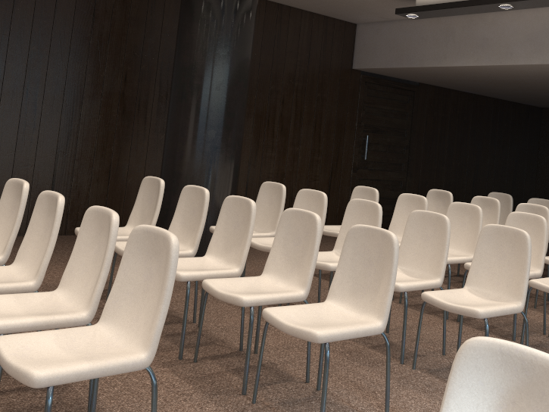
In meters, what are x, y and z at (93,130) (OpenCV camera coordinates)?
(-2.04, -0.86, 7.60)

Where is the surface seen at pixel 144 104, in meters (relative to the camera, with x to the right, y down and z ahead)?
(-1.55, -1.21, 7.92)

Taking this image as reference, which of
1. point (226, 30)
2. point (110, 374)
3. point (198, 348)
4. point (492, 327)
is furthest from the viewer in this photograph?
point (226, 30)

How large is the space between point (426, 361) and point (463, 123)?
811 cm

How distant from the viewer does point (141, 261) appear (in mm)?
2823

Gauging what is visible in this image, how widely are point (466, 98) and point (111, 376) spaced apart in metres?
9.47

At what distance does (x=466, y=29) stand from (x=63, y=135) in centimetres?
508

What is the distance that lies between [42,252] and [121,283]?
975 mm

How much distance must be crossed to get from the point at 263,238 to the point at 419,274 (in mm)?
1440

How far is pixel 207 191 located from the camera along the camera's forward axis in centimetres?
476

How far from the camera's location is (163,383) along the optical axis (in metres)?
3.63

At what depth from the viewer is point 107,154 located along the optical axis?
775 centimetres

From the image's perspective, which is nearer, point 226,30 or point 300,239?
point 300,239

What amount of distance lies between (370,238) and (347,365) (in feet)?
3.34

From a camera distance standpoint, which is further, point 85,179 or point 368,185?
point 368,185

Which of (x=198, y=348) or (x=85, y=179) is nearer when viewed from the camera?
(x=198, y=348)

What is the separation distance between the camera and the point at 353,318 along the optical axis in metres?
3.41

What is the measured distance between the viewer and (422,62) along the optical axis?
880cm

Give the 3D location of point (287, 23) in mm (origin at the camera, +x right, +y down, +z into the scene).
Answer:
(170, -2523, 9011)

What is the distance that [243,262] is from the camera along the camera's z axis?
4.22 meters

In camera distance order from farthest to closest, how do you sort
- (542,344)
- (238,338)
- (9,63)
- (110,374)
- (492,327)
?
(9,63), (492,327), (542,344), (238,338), (110,374)

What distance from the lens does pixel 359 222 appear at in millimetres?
5187

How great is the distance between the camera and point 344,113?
9.90m
